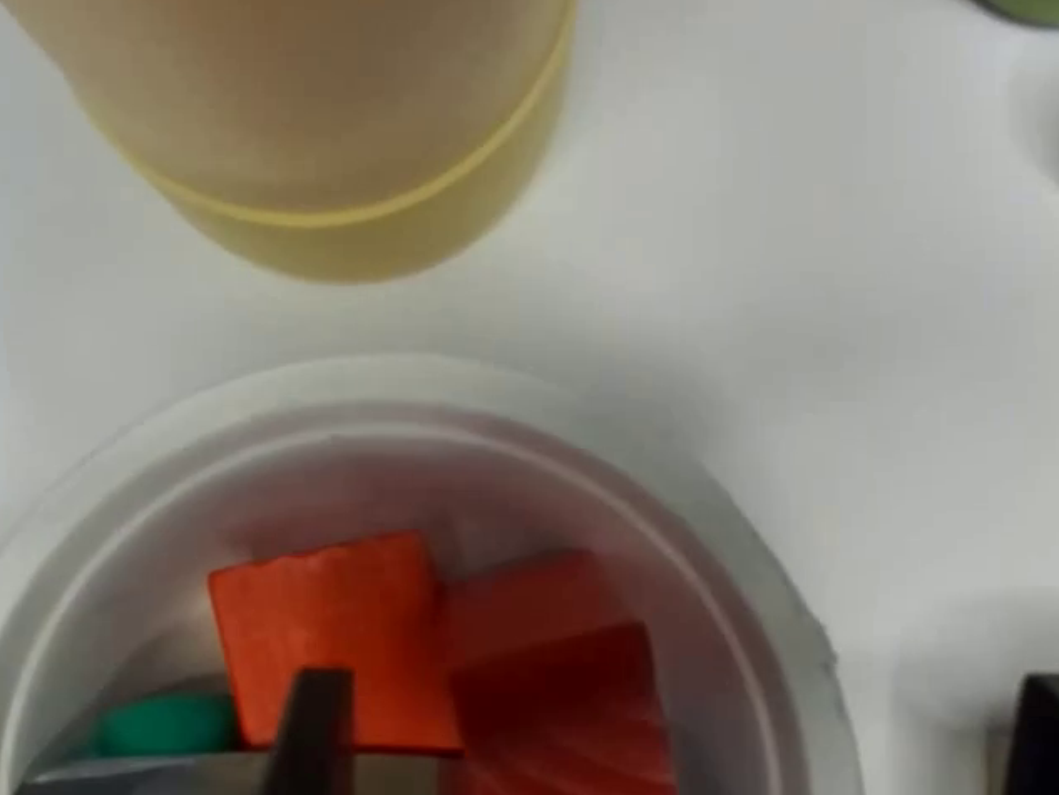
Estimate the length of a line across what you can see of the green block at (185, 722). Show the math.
True size ≈ 2.6 cm
Edges: (95, 725), (235, 721)
Size in pixels = √((235 - 95)² + (725 - 721)²) = 140 px
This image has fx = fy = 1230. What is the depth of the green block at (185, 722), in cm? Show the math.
Distance from the camera = focal length × true size / size in pixels = 1230 × 2.6 / 140 = 22.8 cm
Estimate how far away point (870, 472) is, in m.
0.253
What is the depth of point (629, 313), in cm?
25.7
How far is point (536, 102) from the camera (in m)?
0.215
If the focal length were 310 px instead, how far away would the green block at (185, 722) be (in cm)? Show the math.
Distance from the camera = focal length × true size / size in pixels = 310 × 2.6 / 140 = 5.8 cm
